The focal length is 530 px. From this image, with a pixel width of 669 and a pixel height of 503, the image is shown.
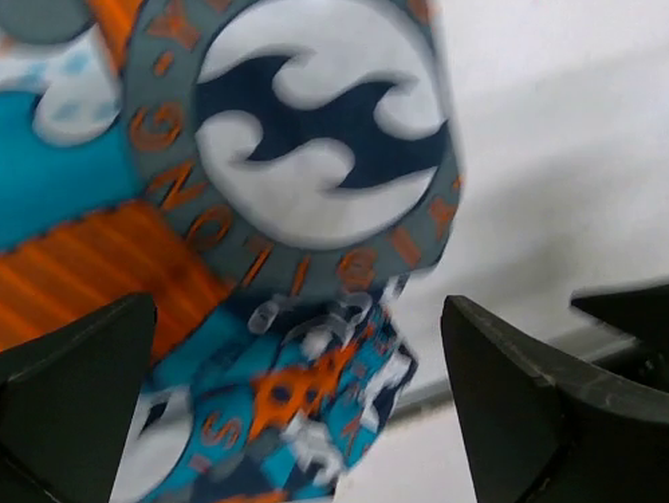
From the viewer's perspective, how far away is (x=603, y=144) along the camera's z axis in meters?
0.377

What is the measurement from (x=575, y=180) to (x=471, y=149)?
9.9 cm

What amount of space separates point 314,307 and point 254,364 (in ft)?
0.130

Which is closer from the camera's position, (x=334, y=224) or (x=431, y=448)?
(x=334, y=224)

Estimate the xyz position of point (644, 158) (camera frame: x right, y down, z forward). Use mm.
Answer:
(231, -69, 399)

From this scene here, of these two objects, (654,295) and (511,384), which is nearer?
(511,384)

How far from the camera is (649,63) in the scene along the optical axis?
35.7cm

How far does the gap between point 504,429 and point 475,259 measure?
0.294m

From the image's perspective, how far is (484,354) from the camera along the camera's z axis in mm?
114

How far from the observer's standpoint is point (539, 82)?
0.333 meters

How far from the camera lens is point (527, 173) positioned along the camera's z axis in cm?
36.5

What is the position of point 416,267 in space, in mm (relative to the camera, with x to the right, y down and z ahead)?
(36, 7, 237)

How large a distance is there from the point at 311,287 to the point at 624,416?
176 millimetres

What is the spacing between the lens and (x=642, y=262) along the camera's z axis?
45.7cm

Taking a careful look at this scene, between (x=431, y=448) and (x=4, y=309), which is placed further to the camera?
(x=431, y=448)

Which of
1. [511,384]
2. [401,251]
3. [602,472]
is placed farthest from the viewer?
[401,251]

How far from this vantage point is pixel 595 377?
0.088 meters

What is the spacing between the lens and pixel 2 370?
0.087 meters

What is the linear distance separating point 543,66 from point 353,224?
188 mm

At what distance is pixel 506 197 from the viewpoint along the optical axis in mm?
369

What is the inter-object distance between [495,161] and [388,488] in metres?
0.305

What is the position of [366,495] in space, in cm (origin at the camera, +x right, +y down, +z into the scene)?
(2.8, 21.7, 46.9)

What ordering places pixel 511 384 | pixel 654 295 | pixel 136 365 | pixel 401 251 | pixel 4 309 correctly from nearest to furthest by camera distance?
pixel 511 384, pixel 136 365, pixel 4 309, pixel 401 251, pixel 654 295
